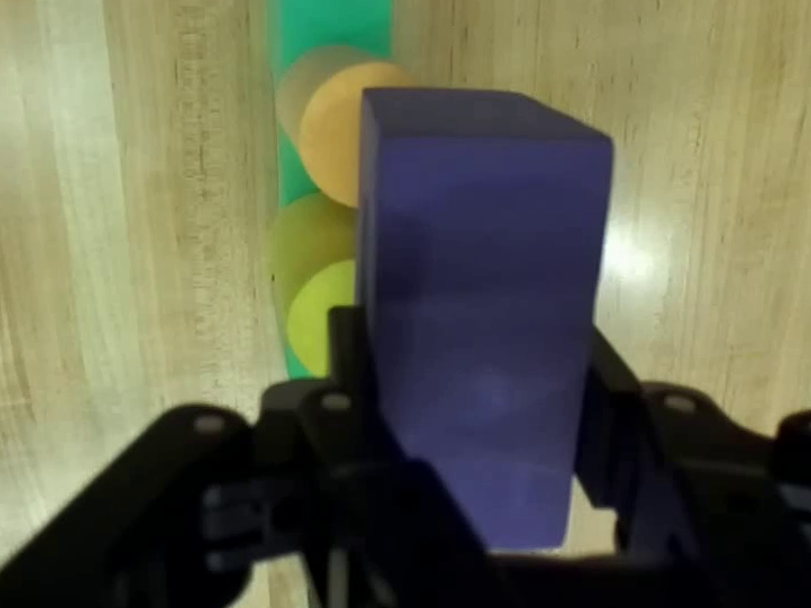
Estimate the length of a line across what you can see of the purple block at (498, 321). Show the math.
Actual span ≈ 3.9 cm
Endpoints: (366, 317), (591, 324)
Span in the image = √((591 - 366)² + (324 - 317)²) = 225 px
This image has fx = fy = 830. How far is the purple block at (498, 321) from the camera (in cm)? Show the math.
Distance from the camera = focal length × actual span / span in the image = 830 × 3.9 / 225 = 14.4 cm
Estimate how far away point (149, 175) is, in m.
0.366
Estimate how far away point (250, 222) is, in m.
0.378
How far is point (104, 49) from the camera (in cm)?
34.7
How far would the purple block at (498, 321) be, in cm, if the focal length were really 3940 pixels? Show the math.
Distance from the camera = focal length × actual span / span in the image = 3940 × 3.9 / 225 = 68.3 cm
